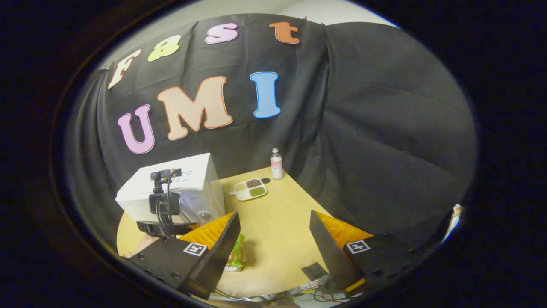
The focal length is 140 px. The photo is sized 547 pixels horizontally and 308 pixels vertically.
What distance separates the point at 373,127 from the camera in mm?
545

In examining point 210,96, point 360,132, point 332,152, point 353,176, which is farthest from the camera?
point 332,152

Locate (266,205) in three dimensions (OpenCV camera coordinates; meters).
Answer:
(-0.029, 0.241, 0.562)

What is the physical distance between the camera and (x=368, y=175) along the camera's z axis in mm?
636

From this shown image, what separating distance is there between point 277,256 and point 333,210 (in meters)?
0.80

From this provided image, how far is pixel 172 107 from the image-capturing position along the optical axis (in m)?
0.49

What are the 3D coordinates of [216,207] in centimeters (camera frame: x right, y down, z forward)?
(-18.9, 18.8, 39.3)

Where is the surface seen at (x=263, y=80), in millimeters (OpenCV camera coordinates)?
(-52, -464, 619)

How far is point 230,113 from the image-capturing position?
642mm

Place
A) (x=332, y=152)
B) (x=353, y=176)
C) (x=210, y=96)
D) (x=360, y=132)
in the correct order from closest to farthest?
(x=210, y=96), (x=360, y=132), (x=353, y=176), (x=332, y=152)

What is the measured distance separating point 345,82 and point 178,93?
915mm

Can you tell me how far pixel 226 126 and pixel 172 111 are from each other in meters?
0.32

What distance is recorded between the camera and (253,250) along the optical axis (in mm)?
352

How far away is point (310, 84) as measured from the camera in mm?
714

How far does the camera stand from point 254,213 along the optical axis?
0.53m

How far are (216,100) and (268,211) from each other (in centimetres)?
63.3

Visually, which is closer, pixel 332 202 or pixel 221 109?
pixel 221 109

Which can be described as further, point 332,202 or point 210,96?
point 332,202

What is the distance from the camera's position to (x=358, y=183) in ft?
2.32

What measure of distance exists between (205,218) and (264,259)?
24.3 cm

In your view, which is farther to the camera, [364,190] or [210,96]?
[364,190]

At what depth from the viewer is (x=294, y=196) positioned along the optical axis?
0.60 meters

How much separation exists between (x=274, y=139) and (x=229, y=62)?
56.7 cm
